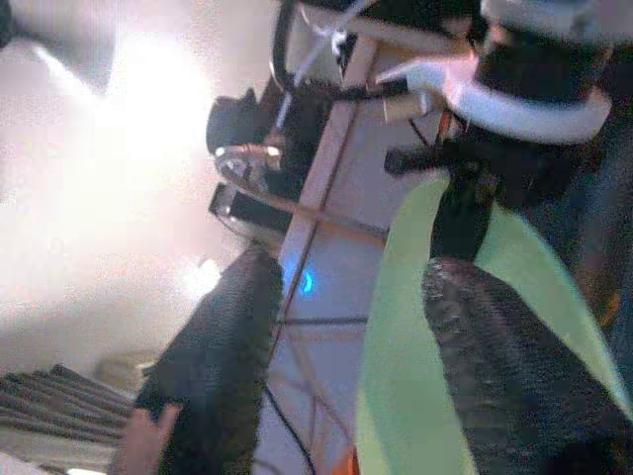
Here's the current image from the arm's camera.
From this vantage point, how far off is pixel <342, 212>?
approx. 69.9 cm

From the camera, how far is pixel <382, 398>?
approx. 31.4 cm

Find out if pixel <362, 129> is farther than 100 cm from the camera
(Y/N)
N

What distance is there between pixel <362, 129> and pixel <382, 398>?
approx. 52.8 cm

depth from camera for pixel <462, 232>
approx. 24.3 cm

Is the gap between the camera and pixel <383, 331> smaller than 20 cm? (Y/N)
N

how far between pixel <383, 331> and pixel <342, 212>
approx. 39.4 cm

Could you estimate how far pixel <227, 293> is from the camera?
approx. 8.1 cm

